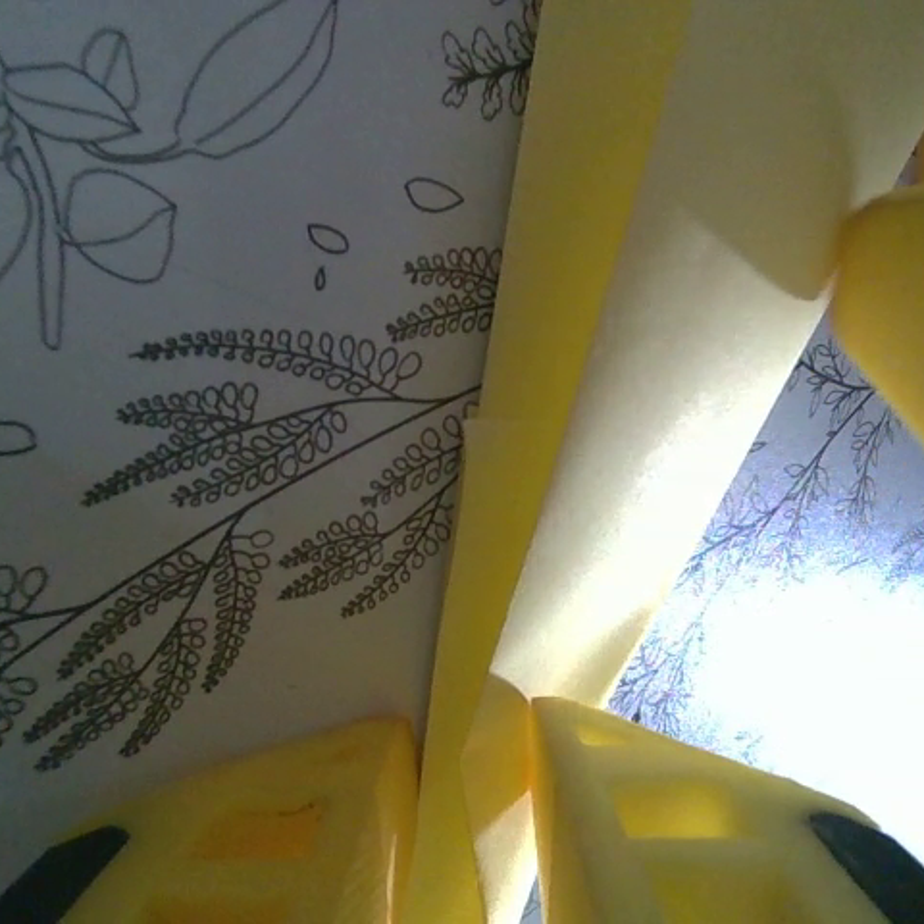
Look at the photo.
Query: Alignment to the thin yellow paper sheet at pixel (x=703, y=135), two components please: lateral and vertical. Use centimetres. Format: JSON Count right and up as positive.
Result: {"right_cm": 2.6, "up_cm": 6.8}
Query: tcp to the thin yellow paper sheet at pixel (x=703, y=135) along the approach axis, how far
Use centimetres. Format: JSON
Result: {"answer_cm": 2.0}
